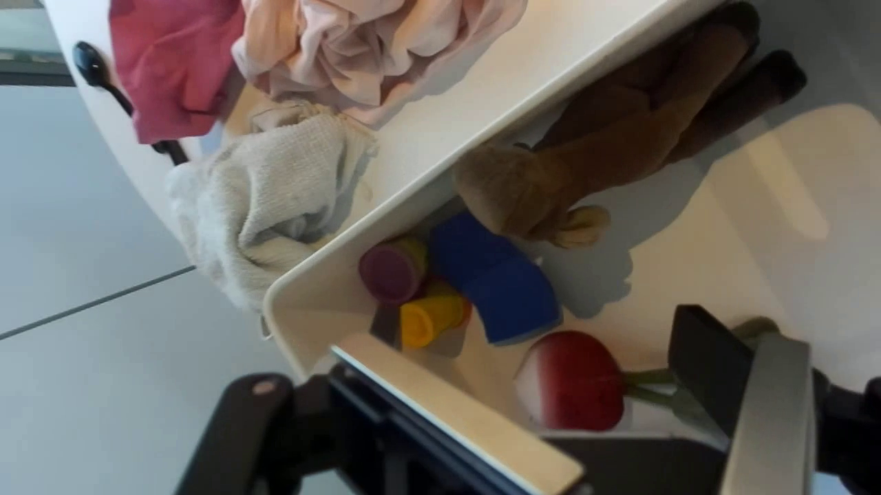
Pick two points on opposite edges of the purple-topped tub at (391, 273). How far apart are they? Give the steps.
Real size ≈ 5.6 cm
Edge pixels: (361, 280), (428, 264)
Size in pixels = √((428 − 361)² + (280 − 264)²) = 69 px
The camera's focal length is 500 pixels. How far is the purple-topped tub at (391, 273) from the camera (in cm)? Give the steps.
Distance = focal length × real size ÷ size in pixels = 500 × 5.6 ÷ 69 = 40.6 cm
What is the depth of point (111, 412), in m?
0.65
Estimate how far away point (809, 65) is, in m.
0.31
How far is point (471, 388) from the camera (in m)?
0.46
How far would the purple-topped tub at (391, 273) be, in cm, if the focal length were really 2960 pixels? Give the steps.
Distance = focal length × real size ÷ size in pixels = 2960 × 5.6 ÷ 69 = 240.2 cm
